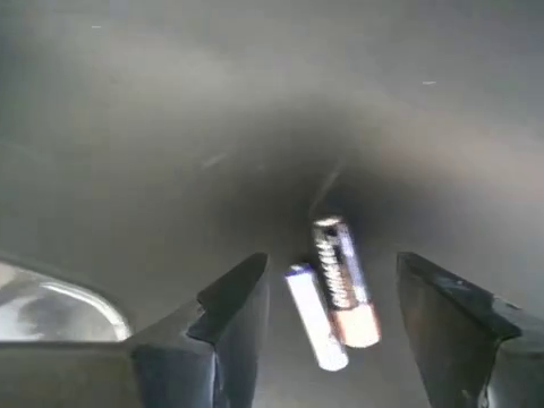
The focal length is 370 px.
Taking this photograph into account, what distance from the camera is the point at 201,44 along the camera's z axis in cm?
12.5

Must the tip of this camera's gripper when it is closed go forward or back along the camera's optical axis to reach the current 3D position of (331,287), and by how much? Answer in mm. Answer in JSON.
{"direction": "forward", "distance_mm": 24}

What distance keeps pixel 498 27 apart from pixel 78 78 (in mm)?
143

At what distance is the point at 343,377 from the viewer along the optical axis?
5.75 inches

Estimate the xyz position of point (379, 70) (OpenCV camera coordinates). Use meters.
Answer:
(0.037, -0.045, 0.123)

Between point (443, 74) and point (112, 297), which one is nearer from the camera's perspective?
point (443, 74)

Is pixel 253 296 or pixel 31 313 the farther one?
pixel 31 313

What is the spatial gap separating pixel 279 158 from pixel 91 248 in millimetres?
79

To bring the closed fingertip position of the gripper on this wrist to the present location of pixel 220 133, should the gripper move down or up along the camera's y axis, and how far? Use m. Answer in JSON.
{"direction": "up", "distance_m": 0.044}

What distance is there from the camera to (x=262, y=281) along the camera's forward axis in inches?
3.46

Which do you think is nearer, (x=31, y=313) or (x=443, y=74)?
(x=443, y=74)

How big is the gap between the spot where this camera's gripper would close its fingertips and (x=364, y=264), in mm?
34

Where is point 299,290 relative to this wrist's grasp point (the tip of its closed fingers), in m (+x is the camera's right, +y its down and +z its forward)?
(-0.006, 0.013, 0.027)

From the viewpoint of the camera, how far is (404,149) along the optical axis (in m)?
0.127

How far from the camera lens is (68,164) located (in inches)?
5.34

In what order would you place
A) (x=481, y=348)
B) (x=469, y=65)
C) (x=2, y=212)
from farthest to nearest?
(x=2, y=212)
(x=469, y=65)
(x=481, y=348)

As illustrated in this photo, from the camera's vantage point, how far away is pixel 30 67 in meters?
0.129

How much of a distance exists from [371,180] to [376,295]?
4.4 cm

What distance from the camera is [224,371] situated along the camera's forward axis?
62 mm

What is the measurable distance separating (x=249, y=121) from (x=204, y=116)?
0.016m

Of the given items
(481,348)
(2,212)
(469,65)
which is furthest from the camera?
(2,212)

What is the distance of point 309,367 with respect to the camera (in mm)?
146

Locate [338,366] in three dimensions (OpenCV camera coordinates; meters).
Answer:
(0.026, 0.063, 0.140)

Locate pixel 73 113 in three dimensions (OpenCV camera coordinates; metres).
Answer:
(-0.069, -0.031, 0.131)

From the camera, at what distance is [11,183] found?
0.139 meters

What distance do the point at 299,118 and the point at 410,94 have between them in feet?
0.128

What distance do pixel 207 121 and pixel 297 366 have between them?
10.1cm
